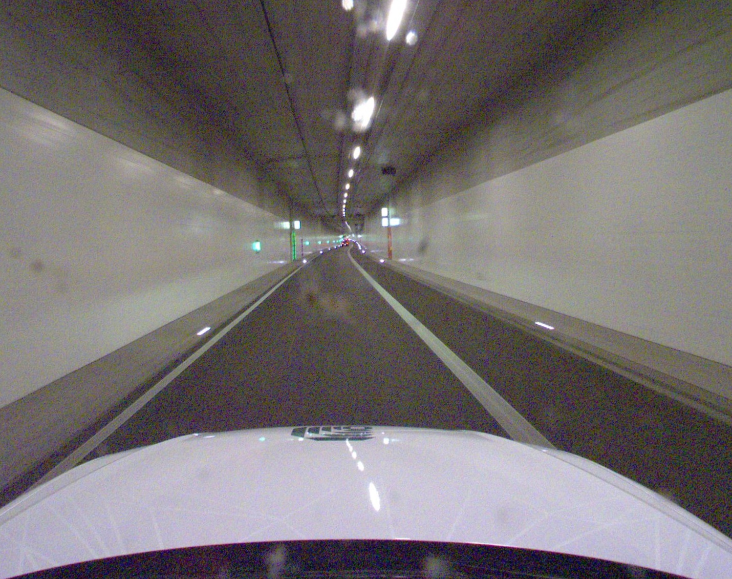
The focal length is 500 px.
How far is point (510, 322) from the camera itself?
9830 mm

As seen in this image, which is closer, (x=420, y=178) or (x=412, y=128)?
(x=412, y=128)

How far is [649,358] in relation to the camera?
6.71 m

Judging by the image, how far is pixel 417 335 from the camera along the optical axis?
8.34 meters

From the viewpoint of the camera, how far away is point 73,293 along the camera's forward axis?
5.78 meters

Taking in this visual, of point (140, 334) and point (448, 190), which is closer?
point (140, 334)

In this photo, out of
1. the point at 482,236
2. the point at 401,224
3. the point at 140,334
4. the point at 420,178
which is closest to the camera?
the point at 140,334

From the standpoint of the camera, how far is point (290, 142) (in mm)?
16379

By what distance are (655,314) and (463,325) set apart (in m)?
3.15

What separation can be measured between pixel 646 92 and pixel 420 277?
14463mm

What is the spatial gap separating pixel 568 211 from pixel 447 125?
675cm

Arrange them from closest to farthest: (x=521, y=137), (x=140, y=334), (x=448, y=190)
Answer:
(x=140, y=334) < (x=521, y=137) < (x=448, y=190)

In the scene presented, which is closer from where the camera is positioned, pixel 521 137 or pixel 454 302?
pixel 521 137

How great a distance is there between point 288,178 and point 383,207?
1820cm

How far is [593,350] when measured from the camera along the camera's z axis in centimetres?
723

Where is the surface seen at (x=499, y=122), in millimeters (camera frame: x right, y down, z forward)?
(3341, -4206, 12602)

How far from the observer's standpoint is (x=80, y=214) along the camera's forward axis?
19.4ft

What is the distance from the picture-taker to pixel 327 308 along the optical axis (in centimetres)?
1183

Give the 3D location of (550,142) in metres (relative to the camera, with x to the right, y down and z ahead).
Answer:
(3.55, -2.86, 9.77)

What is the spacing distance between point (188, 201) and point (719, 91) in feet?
30.3

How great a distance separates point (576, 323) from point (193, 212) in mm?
8204

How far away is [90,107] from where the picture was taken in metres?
6.14

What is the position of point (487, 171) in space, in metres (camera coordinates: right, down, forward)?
(3.27, -3.20, 13.68)
